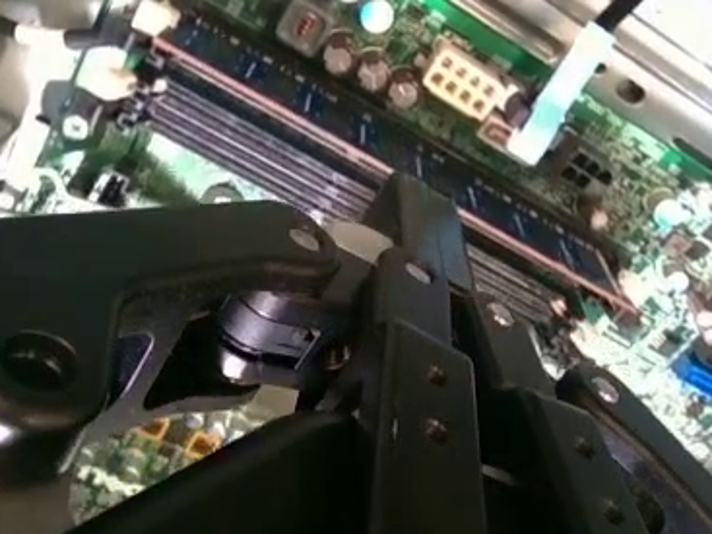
> nearer the camera? the point at (x=14, y=43) or the point at (x=76, y=348)
A) the point at (x=76, y=348) B) the point at (x=14, y=43)
A
> Tell me which of the point at (x=356, y=387) and the point at (x=445, y=166) is more distant from the lens.
A) the point at (x=445, y=166) B) the point at (x=356, y=387)
A
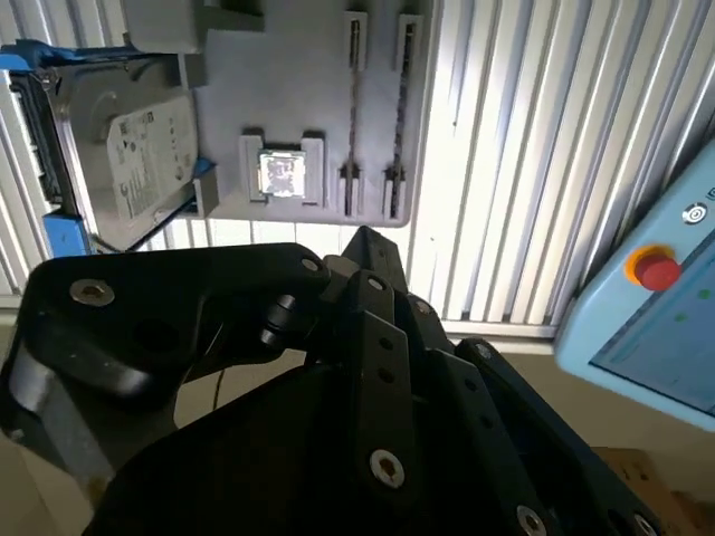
> nearer the camera? the point at (x=303, y=103) or the point at (x=387, y=373)
A) the point at (x=303, y=103) B) the point at (x=387, y=373)
B
> Tell me which of the point at (x=512, y=97) and the point at (x=344, y=372) is more distant from the lens.
A) the point at (x=344, y=372) B) the point at (x=512, y=97)
B
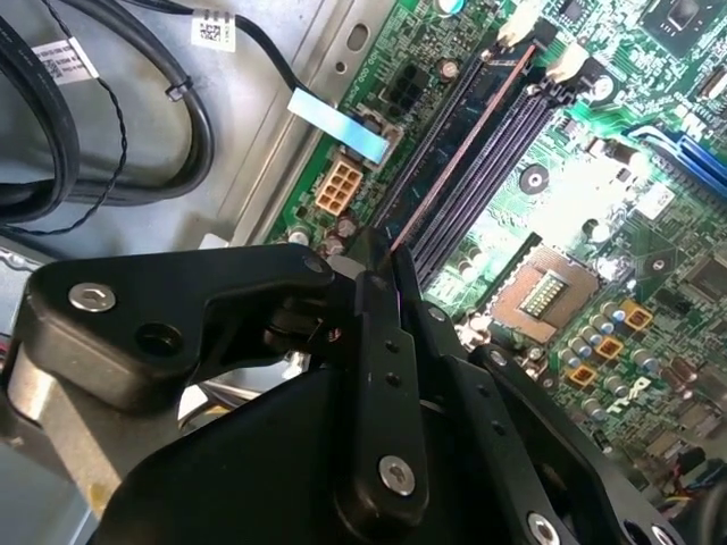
> nearer the camera? the point at (x=650, y=509) or the point at (x=546, y=307)
A) the point at (x=546, y=307) B) the point at (x=650, y=509)
B
> Tell me which of the point at (x=125, y=287) and the point at (x=372, y=57) is more distant from the lens.
A) the point at (x=372, y=57) B) the point at (x=125, y=287)
A
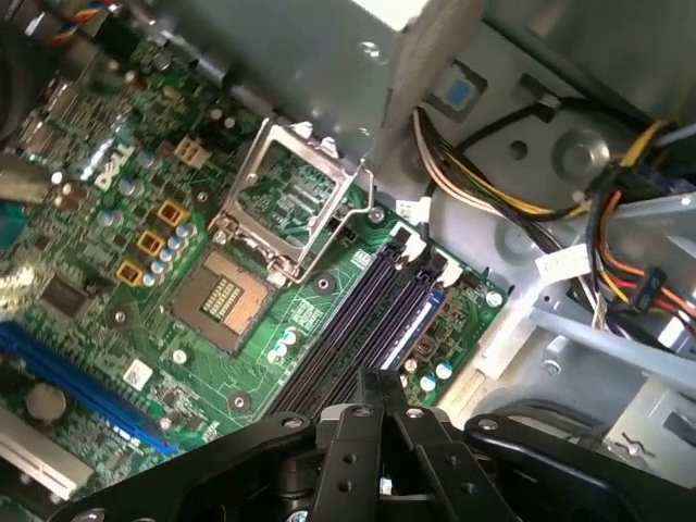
> nearer the camera? the point at (x=672, y=22) or the point at (x=534, y=235)
A) the point at (x=672, y=22) B) the point at (x=534, y=235)
A
> Tell me which of the point at (x=136, y=139) and the point at (x=179, y=476) is more distant from the lens.
A) the point at (x=179, y=476) B) the point at (x=136, y=139)
B
